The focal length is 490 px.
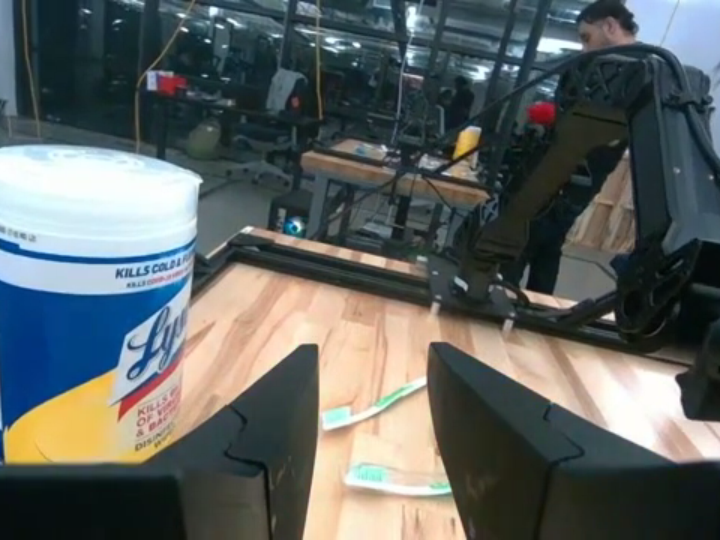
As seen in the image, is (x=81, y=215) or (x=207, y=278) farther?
(x=207, y=278)

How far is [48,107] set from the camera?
181.57 inches

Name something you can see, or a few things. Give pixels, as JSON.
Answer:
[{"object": "person", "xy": [602, 30]}]

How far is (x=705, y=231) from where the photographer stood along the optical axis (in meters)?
0.317

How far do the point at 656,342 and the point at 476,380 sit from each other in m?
0.265

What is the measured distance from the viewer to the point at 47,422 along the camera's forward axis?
248 millimetres

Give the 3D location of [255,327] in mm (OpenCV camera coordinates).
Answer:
(-124, 69, 570)

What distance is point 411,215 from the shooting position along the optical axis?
3489mm

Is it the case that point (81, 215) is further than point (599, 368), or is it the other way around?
point (599, 368)

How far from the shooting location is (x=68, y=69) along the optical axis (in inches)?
178.04

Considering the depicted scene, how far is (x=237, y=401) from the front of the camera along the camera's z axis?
7.5 centimetres

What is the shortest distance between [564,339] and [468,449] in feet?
2.312

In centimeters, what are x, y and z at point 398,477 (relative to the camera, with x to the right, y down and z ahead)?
(3.0, 16.7, 39.0)

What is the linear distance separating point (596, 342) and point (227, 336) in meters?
0.531

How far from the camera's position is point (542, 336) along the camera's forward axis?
72.1cm

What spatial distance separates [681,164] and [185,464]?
391 millimetres

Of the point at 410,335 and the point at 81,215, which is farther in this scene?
the point at 410,335

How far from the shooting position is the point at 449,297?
0.729 m
